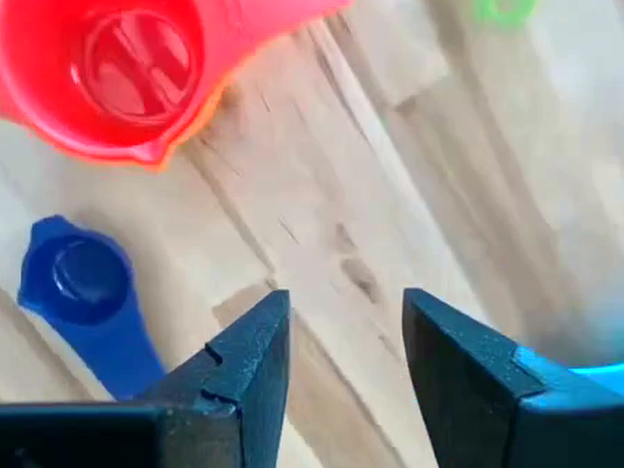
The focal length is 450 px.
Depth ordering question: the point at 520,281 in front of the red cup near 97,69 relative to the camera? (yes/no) No
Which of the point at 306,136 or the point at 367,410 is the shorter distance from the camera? The point at 306,136 sits closer.
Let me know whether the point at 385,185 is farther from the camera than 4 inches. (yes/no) Yes
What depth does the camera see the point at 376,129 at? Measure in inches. 9.3 inches, roughly.
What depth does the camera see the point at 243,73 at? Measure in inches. Its depth is about 8.9 inches.
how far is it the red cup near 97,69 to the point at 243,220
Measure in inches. It's about 4.0 inches.
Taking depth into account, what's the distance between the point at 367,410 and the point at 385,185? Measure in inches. Around 5.4 inches, point to point.
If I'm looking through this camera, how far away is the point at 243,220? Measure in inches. Looks like 9.6 inches.
